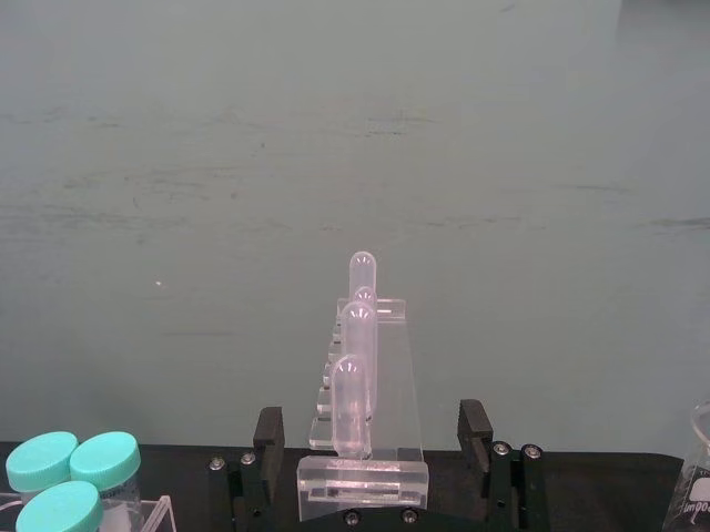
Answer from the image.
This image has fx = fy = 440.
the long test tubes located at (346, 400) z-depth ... 158 millimeters
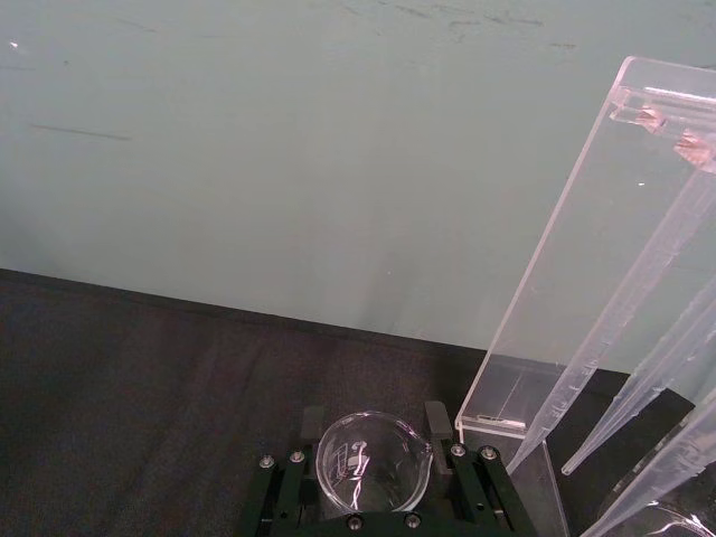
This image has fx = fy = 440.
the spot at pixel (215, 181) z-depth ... 549 millimeters
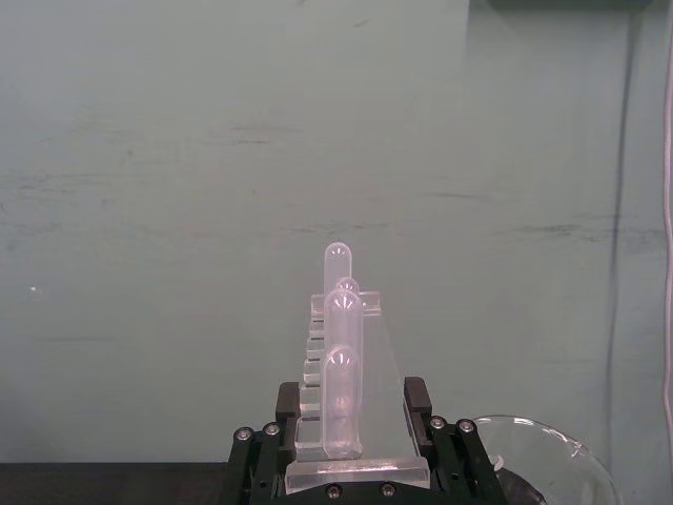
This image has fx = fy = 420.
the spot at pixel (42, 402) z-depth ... 690 millimeters
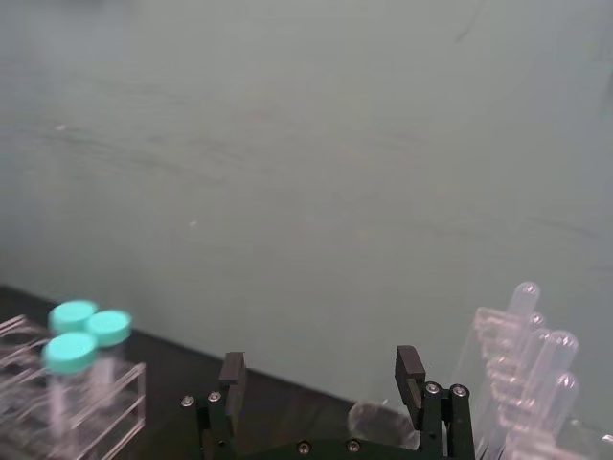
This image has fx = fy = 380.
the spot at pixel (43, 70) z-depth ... 751 millimeters
